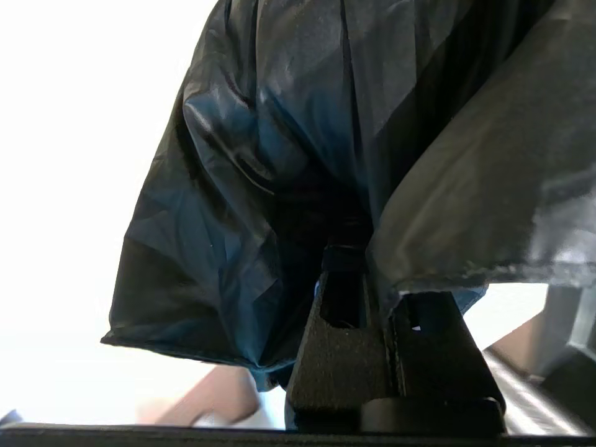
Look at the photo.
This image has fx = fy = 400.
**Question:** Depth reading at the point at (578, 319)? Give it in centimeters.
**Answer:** 66.9

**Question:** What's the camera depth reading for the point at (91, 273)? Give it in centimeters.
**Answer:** 39.9

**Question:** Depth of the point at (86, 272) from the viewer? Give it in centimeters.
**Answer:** 39.9

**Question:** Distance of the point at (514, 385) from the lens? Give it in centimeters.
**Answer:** 67.4

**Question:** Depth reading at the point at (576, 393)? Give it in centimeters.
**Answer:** 65.7

